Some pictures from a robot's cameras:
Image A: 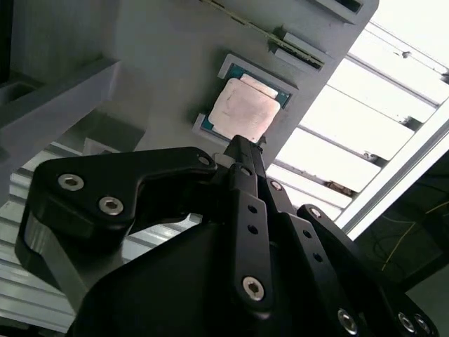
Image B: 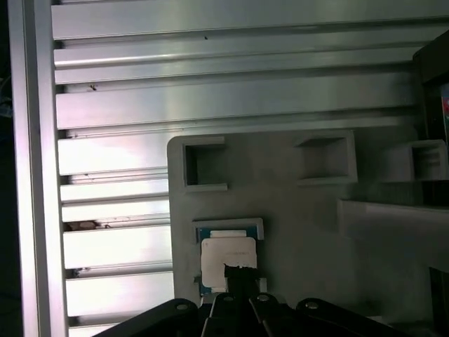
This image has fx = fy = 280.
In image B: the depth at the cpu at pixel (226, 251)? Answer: ~21.7 centimeters
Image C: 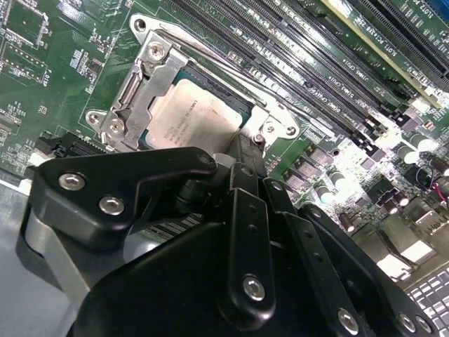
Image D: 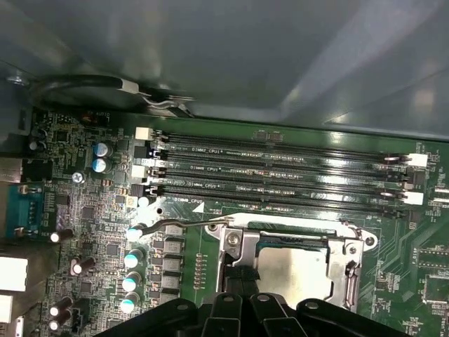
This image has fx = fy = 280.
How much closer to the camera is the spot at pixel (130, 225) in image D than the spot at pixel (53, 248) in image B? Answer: 6.6 centimeters
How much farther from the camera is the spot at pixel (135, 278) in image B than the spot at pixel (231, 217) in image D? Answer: 6.9 centimeters
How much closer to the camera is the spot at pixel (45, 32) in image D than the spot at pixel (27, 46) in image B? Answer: 15.8 centimeters
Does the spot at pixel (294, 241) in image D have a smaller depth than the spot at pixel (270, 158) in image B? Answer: yes
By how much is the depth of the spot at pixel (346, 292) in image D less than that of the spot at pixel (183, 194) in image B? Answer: 7.0 centimeters
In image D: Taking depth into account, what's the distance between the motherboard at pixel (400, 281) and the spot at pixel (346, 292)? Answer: ~3.7 centimeters
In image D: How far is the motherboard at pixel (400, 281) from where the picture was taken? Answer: ~16.8 centimeters
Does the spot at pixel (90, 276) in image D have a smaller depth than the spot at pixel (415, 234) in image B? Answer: no
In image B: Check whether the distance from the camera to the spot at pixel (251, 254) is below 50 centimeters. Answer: yes
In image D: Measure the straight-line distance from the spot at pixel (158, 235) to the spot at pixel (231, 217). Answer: ~4.5 centimeters
